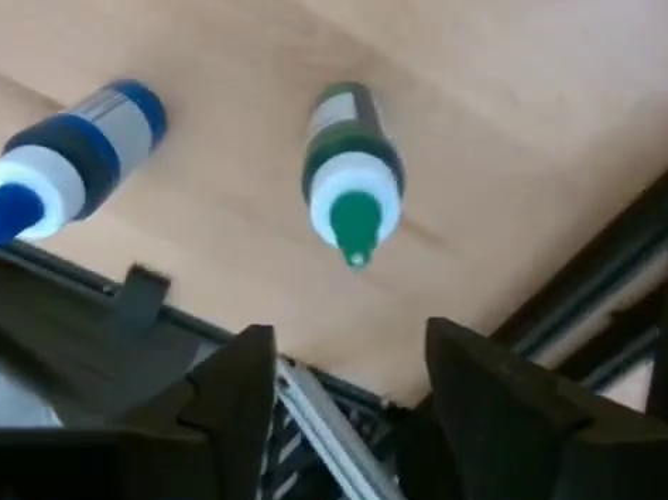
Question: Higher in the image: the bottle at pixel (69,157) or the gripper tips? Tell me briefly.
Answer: The bottle at pixel (69,157) is higher in the image.

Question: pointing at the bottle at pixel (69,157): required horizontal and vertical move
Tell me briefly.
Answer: Adjust 9.4 cm to the left and 3.2 cm up.

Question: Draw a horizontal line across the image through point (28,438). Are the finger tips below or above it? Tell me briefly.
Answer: In the image, the finger tips are above point (28,438).

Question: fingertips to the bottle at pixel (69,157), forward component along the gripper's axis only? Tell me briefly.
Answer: Still 6.4 cm.

